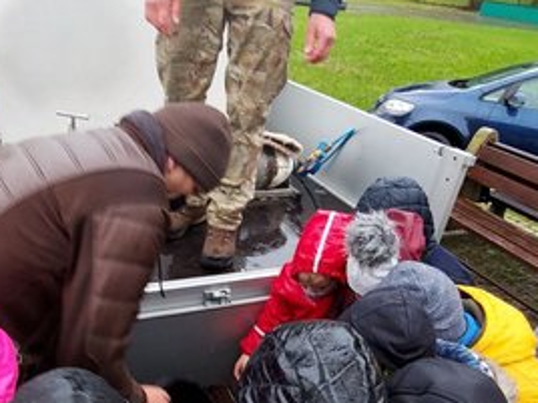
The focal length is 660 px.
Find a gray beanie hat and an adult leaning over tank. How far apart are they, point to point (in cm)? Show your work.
Gray beanie hat: pixel (432, 297), depth ≈ 145.2 cm
Adult leaning over tank: pixel (57, 237), depth ≈ 132.3 cm
Difference in the image plane ≈ 80.9 cm
Depth difference = 145.2 - 132.3 = 12.9 cm
Straight-line distance = √(difference in the image plane² + depth difference²) = √(80.9² + 12.9²) = 81.9 cm
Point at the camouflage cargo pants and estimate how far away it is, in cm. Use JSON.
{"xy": [243, 73], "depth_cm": 217.2}
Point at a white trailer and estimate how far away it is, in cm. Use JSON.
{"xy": [105, 61], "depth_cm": 265.7}
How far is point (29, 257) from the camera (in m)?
1.321
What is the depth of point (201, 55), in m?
2.164
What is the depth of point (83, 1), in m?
2.498
